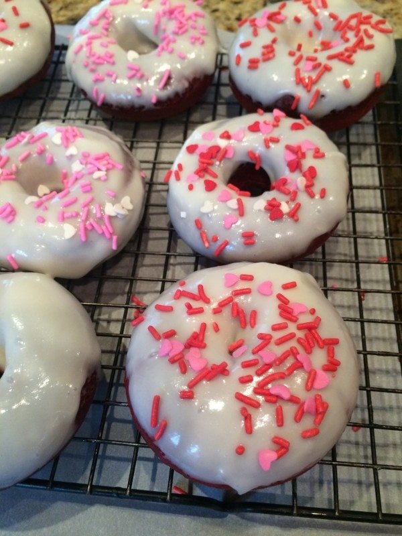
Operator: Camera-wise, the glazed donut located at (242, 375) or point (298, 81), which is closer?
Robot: Comparing the glazed donut located at (242, 375) with point (298, 81), the nearer to the camera is the glazed donut located at (242, 375).
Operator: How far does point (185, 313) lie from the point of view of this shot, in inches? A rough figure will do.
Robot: In camera coordinates, point (185, 313) has a depth of 11in.
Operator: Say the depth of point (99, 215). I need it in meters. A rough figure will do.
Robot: Point (99, 215) lies at roughly 0.31m from the camera.
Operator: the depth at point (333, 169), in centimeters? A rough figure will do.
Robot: The z-distance from the camera to point (333, 169) is 31cm.
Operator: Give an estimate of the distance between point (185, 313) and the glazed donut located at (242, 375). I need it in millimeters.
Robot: The distance from point (185, 313) to the glazed donut located at (242, 375) is 33mm.
